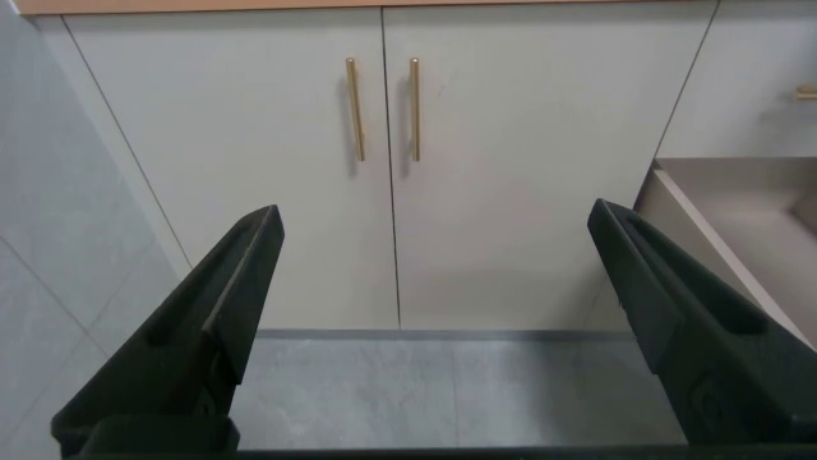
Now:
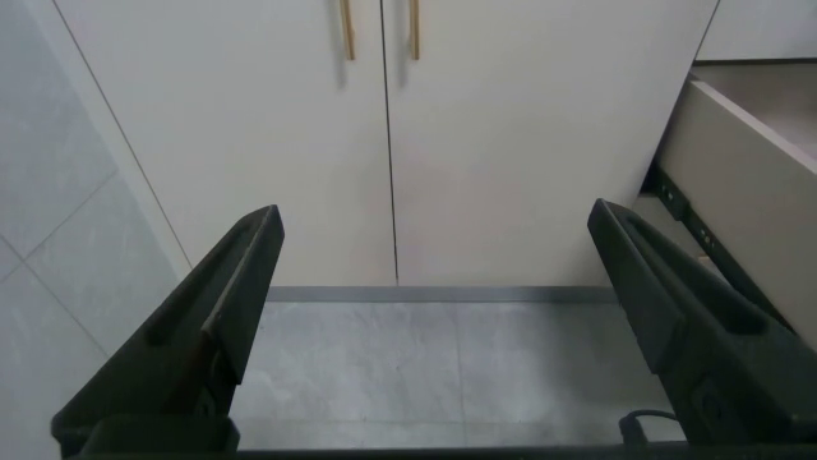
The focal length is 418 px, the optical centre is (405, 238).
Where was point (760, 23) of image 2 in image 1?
[709, 129]
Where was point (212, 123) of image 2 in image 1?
[239, 202]
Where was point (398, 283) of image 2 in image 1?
[401, 326]
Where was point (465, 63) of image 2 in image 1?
[459, 158]
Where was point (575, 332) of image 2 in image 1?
[560, 369]
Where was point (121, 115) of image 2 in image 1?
[160, 196]
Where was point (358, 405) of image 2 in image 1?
[365, 439]
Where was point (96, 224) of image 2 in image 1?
[137, 289]
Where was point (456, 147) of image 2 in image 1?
[452, 221]
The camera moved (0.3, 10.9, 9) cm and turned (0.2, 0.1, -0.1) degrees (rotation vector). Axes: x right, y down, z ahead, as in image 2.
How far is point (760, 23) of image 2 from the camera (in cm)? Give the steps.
Same point in image 1: (709, 129)
Lens distortion: too large to triangulate
Depth ≈ 49.7 cm
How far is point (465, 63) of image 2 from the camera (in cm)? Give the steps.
Same point in image 1: (459, 158)
Lens distortion: small
Corrected for the turn = (459, 158) rotated by (-0.2, -0.1, 0.1) degrees = (458, 160)
Shift in y = 160 - 63 = 97 px
Pixels from centre = 160 - 238 = -78 px
Depth = (focal length * move down - pixels from centre * move ahead) / shift = (418 * 10.9 - (-78) * 9) / 97 = (4556.2 - (-702)) / 97 = 5258.2 / 97 = 54.2 cm
